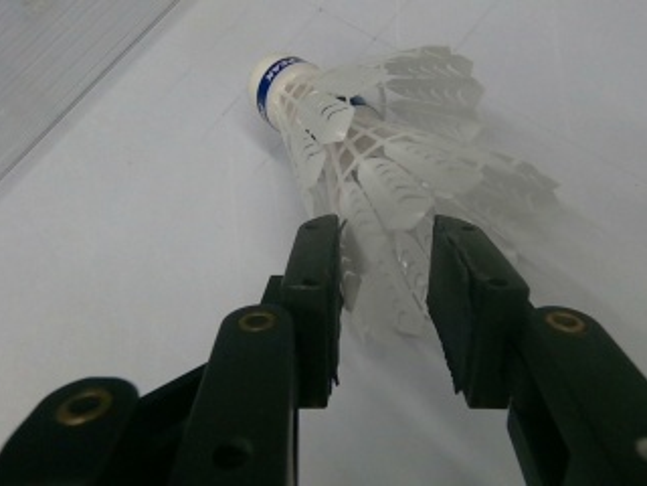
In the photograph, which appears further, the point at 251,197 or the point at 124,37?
the point at 124,37

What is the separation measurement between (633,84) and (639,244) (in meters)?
0.06

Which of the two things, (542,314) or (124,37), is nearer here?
(542,314)

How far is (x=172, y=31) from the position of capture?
0.20 m

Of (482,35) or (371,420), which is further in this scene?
(482,35)

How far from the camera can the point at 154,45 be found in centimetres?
20.3

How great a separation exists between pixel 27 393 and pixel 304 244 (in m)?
0.14

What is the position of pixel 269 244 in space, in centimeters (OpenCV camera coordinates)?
(-1.9, 0.0, 15.8)

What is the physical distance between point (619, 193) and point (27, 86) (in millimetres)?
252

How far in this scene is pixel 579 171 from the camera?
13.8cm

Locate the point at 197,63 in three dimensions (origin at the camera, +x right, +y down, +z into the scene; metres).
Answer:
(-0.054, -0.077, 0.193)

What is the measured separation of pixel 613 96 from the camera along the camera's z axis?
0.14 metres

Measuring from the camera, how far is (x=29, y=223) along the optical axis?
18.8 cm

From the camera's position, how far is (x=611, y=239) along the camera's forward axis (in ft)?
0.42

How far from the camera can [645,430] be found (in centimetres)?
4.9

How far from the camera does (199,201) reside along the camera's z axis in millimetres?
171

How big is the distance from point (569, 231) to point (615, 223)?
0.55 inches

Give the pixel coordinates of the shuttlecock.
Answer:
(379, 173)
